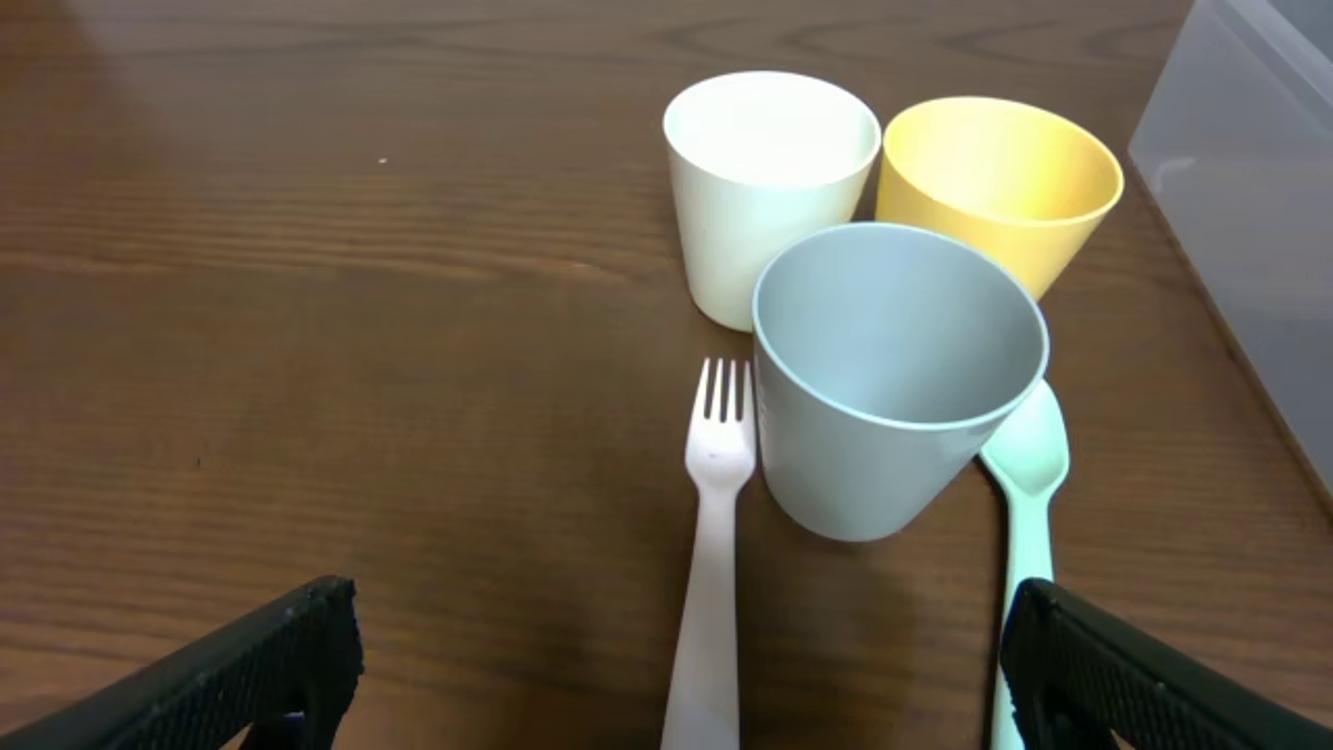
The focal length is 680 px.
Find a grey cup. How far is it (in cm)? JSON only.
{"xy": [900, 326], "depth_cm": 21.9}
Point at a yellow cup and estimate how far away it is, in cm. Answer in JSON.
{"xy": [1002, 178], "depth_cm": 25.8}
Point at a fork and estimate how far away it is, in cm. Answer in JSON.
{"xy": [719, 444], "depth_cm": 24.9}
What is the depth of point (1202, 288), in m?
0.30
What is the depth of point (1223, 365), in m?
0.28
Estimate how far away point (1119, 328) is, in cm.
29.0
